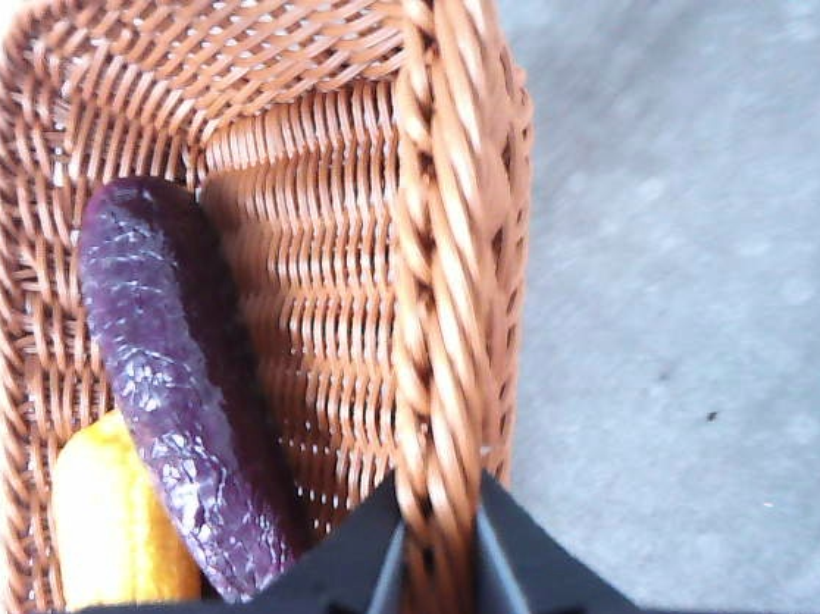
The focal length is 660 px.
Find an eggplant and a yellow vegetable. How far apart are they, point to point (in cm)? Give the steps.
Eggplant: pixel (159, 290), depth: about 20.1 cm
Yellow vegetable: pixel (122, 554), depth: about 20.2 cm
Difference in the image plane: about 8.1 cm
Depth difference = 20.2 - 20.1 = 0.1 cm
Total distance = sqrt(difference in the image plane^2 + depth difference^2) = sqrt(8.1^2 + 0.1^2) = 8.1 cm
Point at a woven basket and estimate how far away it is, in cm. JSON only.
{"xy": [349, 135], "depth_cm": 21.1}
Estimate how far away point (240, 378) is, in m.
0.209
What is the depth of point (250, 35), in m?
0.205
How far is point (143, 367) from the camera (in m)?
0.195
